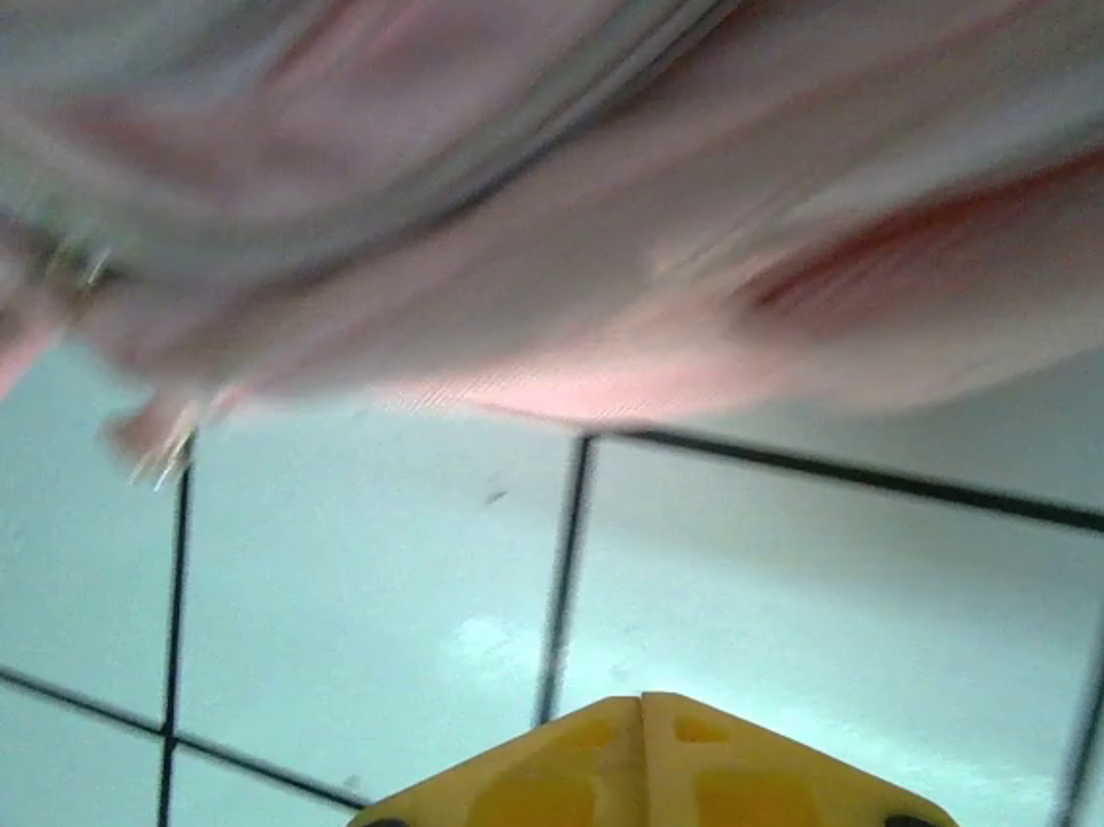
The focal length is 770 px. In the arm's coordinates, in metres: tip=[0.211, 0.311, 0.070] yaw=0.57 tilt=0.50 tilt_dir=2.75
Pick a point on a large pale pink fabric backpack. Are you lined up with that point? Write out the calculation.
Large pale pink fabric backpack: pixel (890, 260)
Where the gripper would land: (729, 613)
Error right in the image: about 0.029 m
Error up in the image: about 0.063 m
Image right, in the arm's axes = (cos(yaw), sin(yaw)) = (cos(0.57), sin(0.57)) = (0.842, 0.540)
Image up, in the arm's axes = (-sin(yaw), cos(yaw)) = (-0.540, 0.842)
Move = error right * image right + error up * image up = 0.029 * (0.842, 0.540) + 0.063 * (-0.540, 0.842) = (-0.010, 0.069) m
Goal = tip + move = (0.211, 0.311) + (-0.010, 0.069) = (0.201, 0.380) m
Length of the move = sqrt((-0.010)^2 + 0.069^2) = 0.070 m
Lined up (within 0.02 m)? 0.070 >= 0.02, so no
